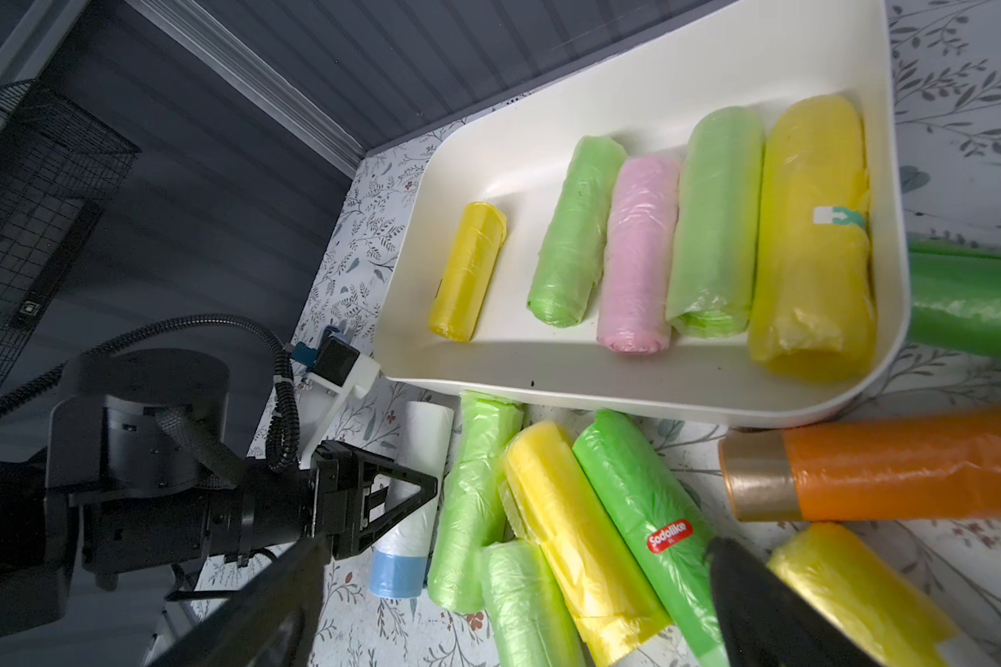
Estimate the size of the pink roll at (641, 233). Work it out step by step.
Physical size ≈ 13.7 cm
Edges: (632, 353), (647, 156)
Size in the image = √((647 - 632)² + (353 - 156)²) = 198 px
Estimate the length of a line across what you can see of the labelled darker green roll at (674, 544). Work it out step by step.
Physical size ≈ 4.3 cm
Edges: (640, 566), (709, 524)
Size in the image = √((709 - 640)² + (566 - 524)²) = 81 px
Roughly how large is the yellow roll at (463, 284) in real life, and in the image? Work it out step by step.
Physical size ≈ 13.2 cm
Edges: (446, 337), (490, 204)
Size in the image = √((490 - 446)² + (337 - 204)²) = 140 px
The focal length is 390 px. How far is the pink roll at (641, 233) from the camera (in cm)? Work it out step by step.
Depth = focal length · physical size / size in the image = 390 · 13.7 / 198 = 27.0 cm
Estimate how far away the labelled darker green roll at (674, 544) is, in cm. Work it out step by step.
Depth = focal length · physical size / size in the image = 390 · 4.3 / 81 = 20.7 cm
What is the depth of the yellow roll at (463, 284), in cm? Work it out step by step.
Depth = focal length · physical size / size in the image = 390 · 13.2 / 140 = 36.8 cm
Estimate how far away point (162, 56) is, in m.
0.549
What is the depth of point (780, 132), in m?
0.245
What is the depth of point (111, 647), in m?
0.545
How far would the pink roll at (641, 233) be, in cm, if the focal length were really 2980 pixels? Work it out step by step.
Depth = focal length · physical size / size in the image = 2980 · 13.7 / 198 = 206.2 cm
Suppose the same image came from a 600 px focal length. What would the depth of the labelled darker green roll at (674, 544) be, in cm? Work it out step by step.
Depth = focal length · physical size / size in the image = 600 · 4.3 / 81 = 31.9 cm
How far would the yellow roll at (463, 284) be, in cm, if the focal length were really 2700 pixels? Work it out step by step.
Depth = focal length · physical size / size in the image = 2700 · 13.2 / 140 = 254.6 cm
